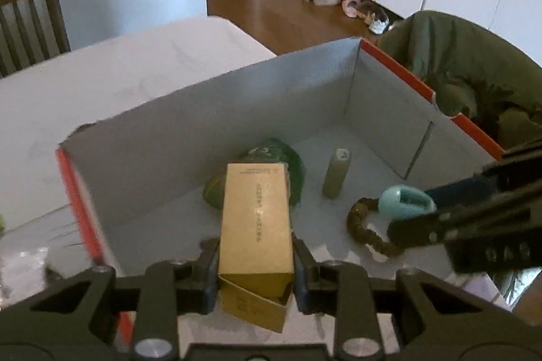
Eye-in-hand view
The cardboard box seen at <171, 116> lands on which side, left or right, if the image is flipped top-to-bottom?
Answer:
Left.
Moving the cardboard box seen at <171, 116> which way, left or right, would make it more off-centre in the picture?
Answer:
Left.
